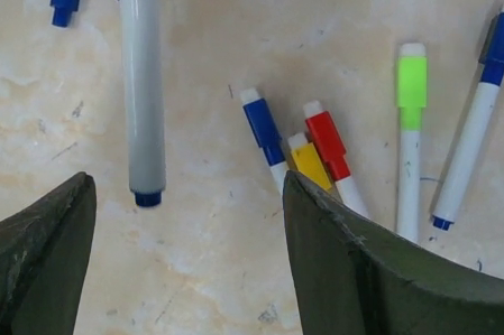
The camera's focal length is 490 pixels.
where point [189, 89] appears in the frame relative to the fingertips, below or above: above
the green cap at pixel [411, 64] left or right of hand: right
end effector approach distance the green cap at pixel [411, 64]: 3 inches
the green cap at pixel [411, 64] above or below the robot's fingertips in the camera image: above
